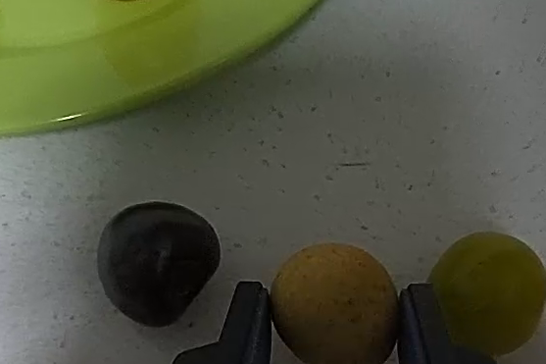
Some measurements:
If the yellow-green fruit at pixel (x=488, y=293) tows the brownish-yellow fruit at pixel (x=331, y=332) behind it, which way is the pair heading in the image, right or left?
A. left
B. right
B

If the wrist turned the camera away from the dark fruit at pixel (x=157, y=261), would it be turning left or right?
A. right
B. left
A

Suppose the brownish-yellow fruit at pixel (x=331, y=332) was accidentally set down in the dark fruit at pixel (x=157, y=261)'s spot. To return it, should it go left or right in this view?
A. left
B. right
B

